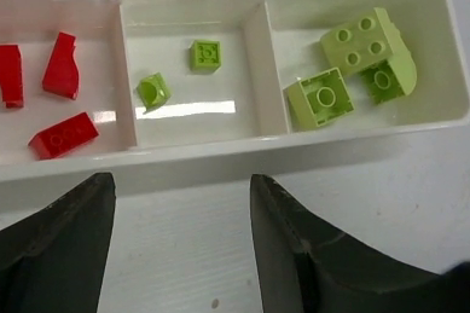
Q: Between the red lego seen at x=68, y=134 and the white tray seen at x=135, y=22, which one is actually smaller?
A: the red lego
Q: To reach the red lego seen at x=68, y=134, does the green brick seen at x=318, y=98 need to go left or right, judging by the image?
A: left
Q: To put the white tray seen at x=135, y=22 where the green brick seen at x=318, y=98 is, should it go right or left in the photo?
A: right
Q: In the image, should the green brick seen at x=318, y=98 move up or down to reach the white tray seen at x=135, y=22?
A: up
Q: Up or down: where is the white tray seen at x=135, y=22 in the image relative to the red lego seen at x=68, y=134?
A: up
